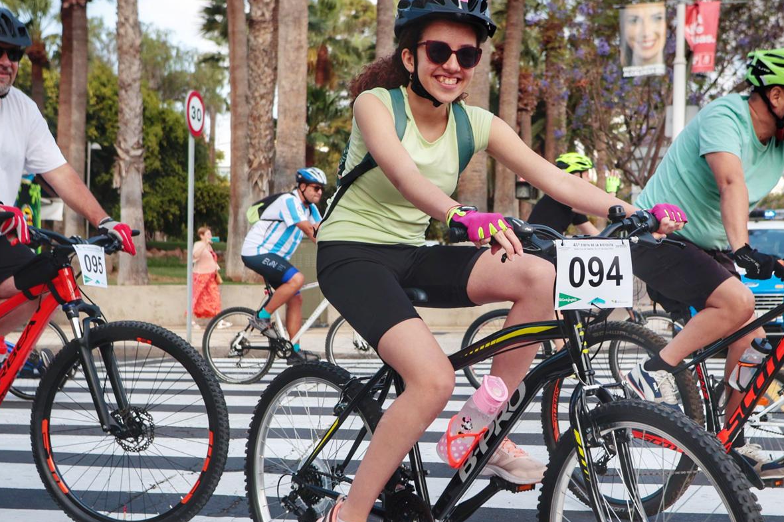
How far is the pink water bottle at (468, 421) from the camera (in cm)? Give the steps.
Opposite edges: (502, 379), (443, 461)
True span: about 29.9 cm
Span in pixels = sqrt((502 - 443)^2 + (461 - 379)^2) = 101 px
Focal length: about 1030 px
Distance = focal length * true span / span in pixels = 1030 * 29.9 / 101 = 304.9 cm
